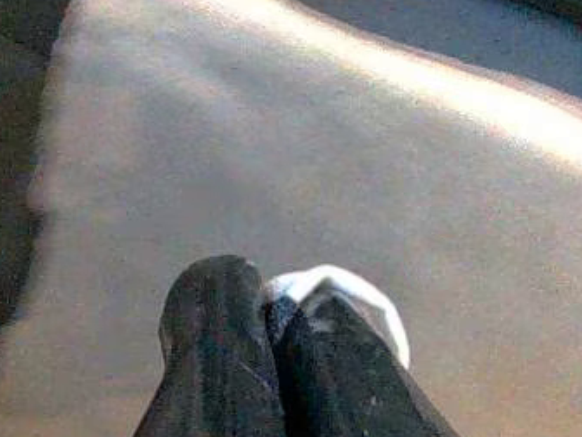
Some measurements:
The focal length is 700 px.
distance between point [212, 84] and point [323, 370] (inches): 8
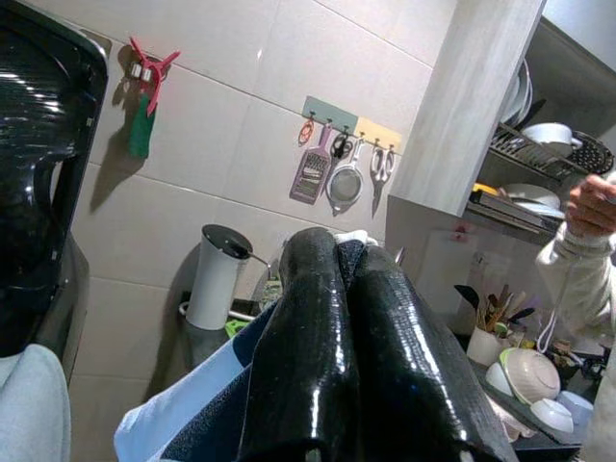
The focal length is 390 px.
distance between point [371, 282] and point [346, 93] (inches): 40
